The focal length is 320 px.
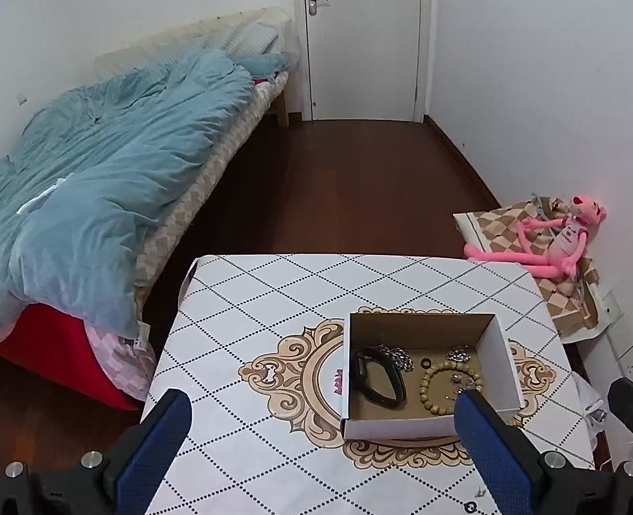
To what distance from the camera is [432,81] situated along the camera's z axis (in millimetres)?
1985

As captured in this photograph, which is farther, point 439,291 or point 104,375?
point 104,375

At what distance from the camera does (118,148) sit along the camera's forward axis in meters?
0.672

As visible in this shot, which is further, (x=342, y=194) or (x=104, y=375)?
(x=342, y=194)

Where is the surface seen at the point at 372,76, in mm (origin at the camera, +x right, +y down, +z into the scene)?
(395, -1329, 2057)

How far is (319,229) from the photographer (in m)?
1.279

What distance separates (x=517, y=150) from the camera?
1067 mm

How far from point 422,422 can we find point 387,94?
7.814 feet

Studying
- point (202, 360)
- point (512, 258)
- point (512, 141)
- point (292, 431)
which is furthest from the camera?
point (512, 141)

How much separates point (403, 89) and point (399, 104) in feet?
0.418

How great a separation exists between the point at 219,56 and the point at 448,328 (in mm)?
1620

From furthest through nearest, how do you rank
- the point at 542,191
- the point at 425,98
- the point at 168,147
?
the point at 425,98 → the point at 542,191 → the point at 168,147

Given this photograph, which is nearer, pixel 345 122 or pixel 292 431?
pixel 292 431

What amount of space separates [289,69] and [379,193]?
42.18 inches

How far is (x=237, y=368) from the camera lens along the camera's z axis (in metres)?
0.362

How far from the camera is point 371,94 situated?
215.4 centimetres

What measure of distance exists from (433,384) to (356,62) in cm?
227.3

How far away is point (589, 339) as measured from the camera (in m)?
0.650

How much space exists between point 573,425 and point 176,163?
83.8 centimetres

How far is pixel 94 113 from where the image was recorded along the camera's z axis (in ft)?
4.485

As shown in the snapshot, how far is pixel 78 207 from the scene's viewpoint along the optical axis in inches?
15.92

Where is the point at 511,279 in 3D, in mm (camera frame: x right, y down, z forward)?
(314, 27, 450)

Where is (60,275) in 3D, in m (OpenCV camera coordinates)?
(-0.372, 0.013, 0.358)
